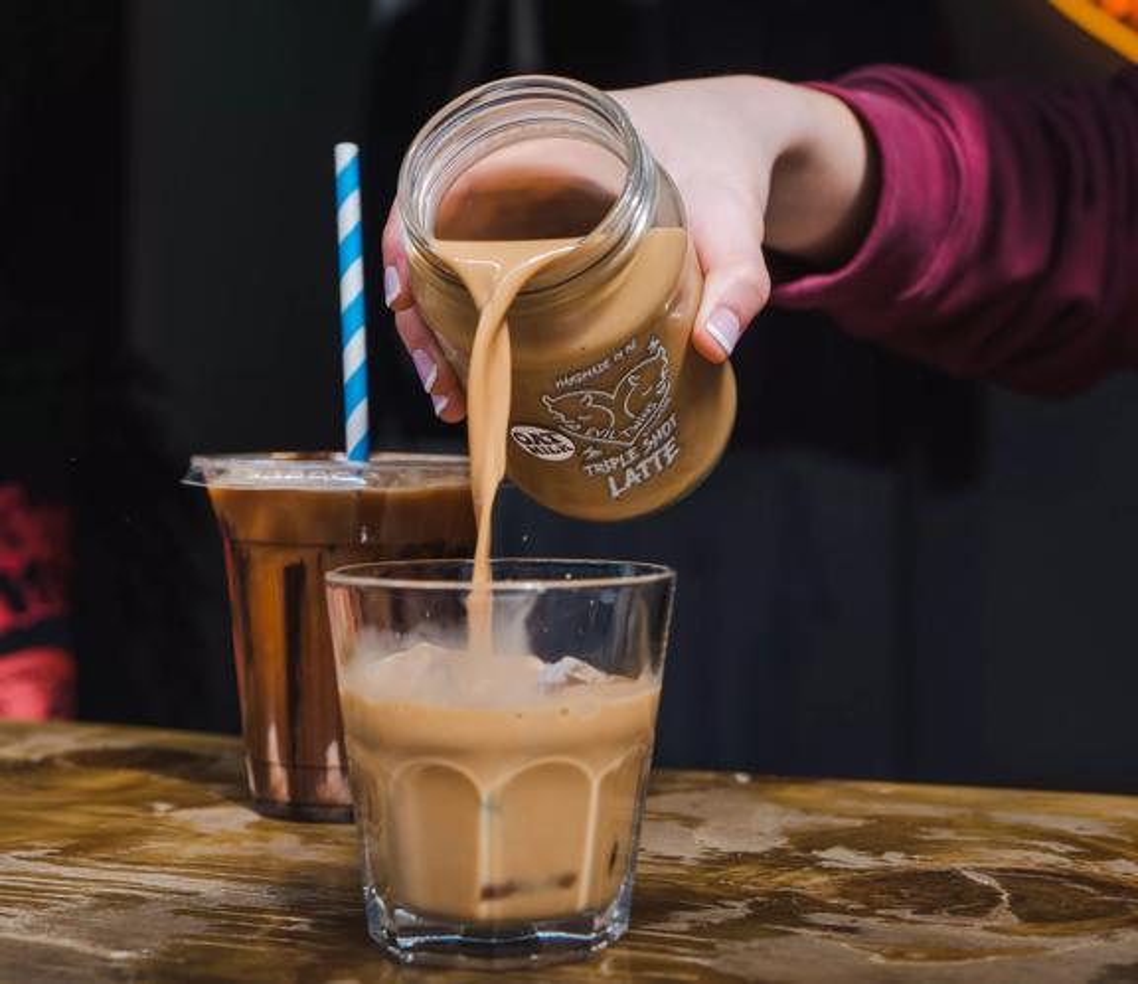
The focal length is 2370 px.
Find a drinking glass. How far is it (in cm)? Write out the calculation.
Pixel: (500, 749)
Edge pixels: (488, 963), (508, 560)
Size in the image = √((508 - 488)² + (963 - 560)²) = 403 px
True size ≈ 9.4 cm
Depth = focal length × true size / size in the image = 2370 × 9.4 / 403 = 55.3 cm
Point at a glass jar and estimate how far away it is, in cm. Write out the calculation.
Pixel: (579, 305)
Edge pixels: (488, 83), (658, 506)
Size in the image = √((658 - 488)² + (506 - 83)²) = 456 px
True size ≈ 12.2 cm
Depth = focal length × true size / size in the image = 2370 × 12.2 / 456 = 63.4 cm
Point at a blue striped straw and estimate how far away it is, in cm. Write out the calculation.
Pixel: (352, 303)
Edge pixels: (344, 145), (356, 457)
Size in the image = √((356 - 344)² + (457 - 145)²) = 312 px
True size ≈ 9.5 cm
Depth = focal length × true size / size in the image = 2370 × 9.5 / 312 = 72.2 cm
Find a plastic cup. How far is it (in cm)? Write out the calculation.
Pixel: (293, 605)
Edge pixels: (265, 815), (344, 463)
Size in the image = √((344 - 265)² + (815 - 463)²) = 361 px
True size ≈ 10.6 cm
Depth = focal length × true size / size in the image = 2370 × 10.6 / 361 = 69.6 cm
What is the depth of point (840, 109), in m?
0.877
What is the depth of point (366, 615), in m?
0.559
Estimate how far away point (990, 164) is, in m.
0.951
